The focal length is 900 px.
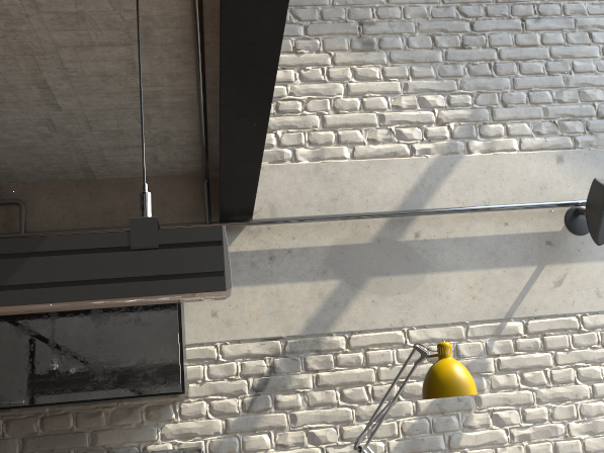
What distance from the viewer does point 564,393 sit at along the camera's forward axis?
397cm

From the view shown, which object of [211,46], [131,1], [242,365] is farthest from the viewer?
[242,365]

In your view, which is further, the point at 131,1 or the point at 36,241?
the point at 131,1

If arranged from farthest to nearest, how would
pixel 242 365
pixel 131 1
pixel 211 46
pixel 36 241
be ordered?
pixel 242 365, pixel 211 46, pixel 131 1, pixel 36 241

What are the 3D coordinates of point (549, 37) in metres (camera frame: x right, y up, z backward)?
(1.22, 0.93, -4.33)

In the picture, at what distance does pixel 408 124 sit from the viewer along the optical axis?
13.7 feet

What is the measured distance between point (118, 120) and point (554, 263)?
82.1 inches

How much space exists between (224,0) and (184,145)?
1.75 m

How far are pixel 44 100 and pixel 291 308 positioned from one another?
1.46 metres

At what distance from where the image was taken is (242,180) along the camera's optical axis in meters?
3.33

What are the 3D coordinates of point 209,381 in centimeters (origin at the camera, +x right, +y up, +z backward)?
(-39, -66, -385)

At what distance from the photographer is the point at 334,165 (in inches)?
161

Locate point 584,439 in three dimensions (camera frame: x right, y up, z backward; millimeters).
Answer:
(1255, -947, -3940)

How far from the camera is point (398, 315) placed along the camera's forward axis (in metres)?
3.97

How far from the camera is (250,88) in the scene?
7.86 ft

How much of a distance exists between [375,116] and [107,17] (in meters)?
1.95

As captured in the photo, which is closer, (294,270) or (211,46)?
(211,46)

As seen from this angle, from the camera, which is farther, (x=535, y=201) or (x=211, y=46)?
(x=535, y=201)

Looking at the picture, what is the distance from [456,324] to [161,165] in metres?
1.48

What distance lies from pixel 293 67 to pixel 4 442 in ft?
6.70

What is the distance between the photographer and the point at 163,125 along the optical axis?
334 centimetres

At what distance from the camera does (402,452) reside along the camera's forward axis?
3.86 metres

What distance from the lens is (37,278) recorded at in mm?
1577
